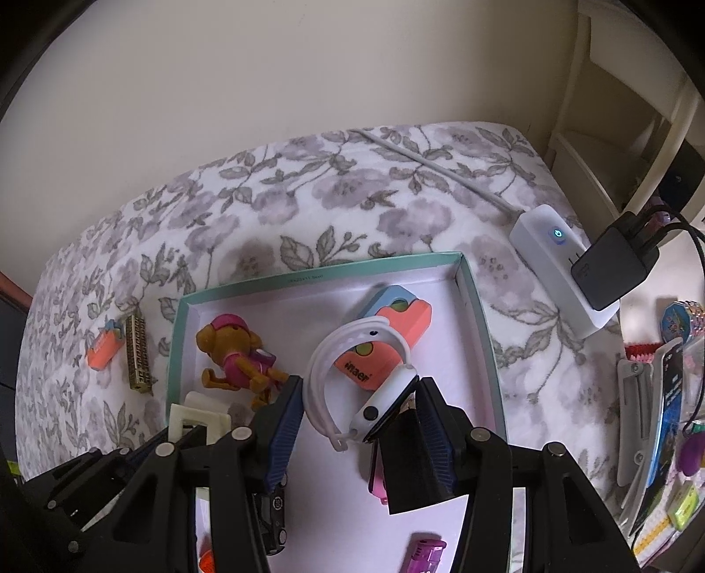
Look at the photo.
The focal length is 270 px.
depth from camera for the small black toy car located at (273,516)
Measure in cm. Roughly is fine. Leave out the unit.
13
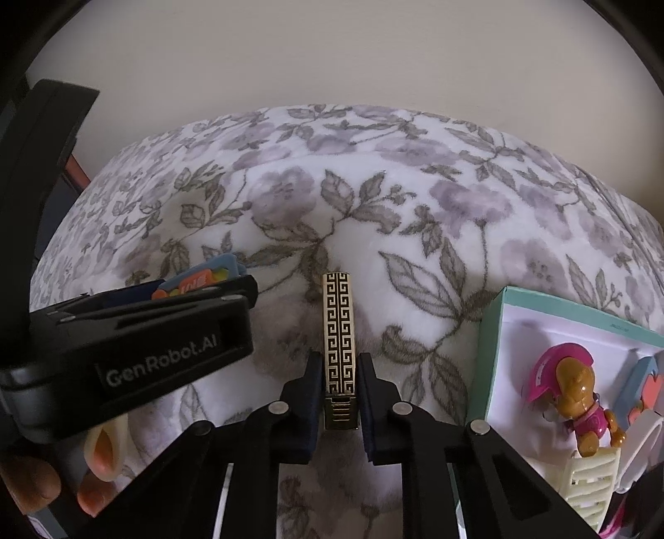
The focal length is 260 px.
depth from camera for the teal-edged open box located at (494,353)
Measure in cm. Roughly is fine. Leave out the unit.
10
